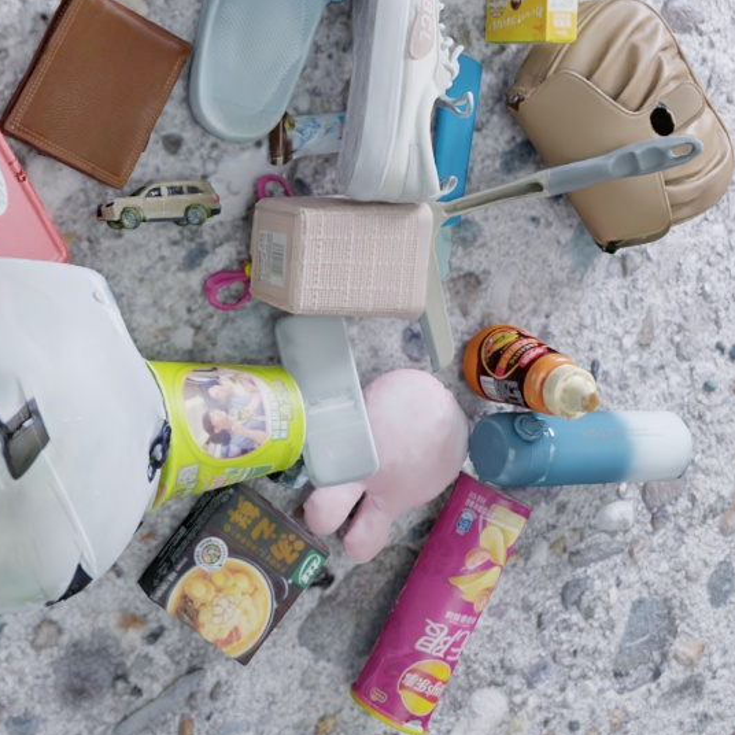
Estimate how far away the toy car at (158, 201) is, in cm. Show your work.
Endpoints: (96, 210), (220, 201)
Physical size ≈ 9.1 cm
Size in pixels = √((220 − 96)² + (210 − 201)²) = 124 px
Focal length ≈ 1260 px
Distance = focal length × physical size ÷ size in pixels = 1260 × 9.1 ÷ 124 = 92.5 cm
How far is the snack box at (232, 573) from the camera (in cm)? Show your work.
Endpoints: (280, 509), (190, 629)
Physical size ≈ 11.8 cm
Size in pixels = √((280 − 190)² + (629 − 509)²) = 150 px
Distance = focal length × physical size ÷ size in pixels = 1260 × 11.8 ÷ 150 = 99.1 cm
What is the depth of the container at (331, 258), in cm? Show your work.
Endpoints: (250, 253), (431, 260)
Physical size ≈ 13.7 cm
Size in pixels = √((431 − 250)² + (260 − 253)²) = 181 px
Distance = focal length × physical size ÷ size in pixels = 1260 × 13.7 ÷ 181 = 95.4 cm
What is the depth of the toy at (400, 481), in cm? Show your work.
Endpoints: (438, 380), (346, 557)
Physical size ≈ 16.2 cm
Size in pixels = √((438 − 346)² + (557 − 380)²) = 199 px
Distance = focal length × physical size ÷ size in pixels = 1260 × 16.2 ÷ 199 = 102.6 cm
